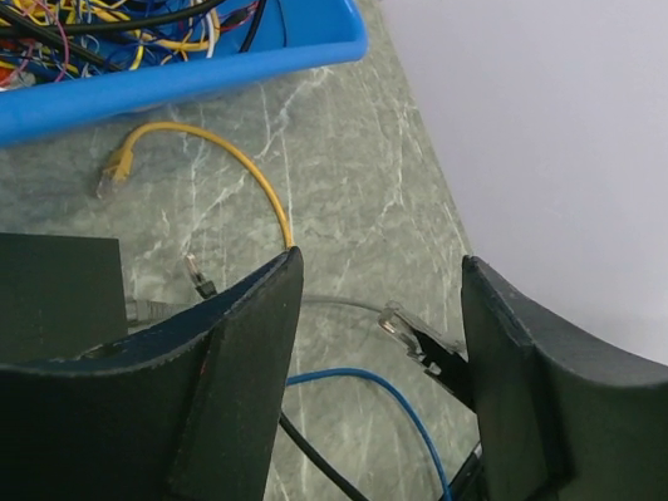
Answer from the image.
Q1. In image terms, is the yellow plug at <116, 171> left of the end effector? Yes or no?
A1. Yes.

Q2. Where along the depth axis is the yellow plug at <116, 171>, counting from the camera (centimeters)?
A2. 31.6 centimeters.

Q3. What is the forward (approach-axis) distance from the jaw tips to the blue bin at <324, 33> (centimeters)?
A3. 33.9 centimeters.

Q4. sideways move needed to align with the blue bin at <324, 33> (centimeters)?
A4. 7.0 centimeters left.

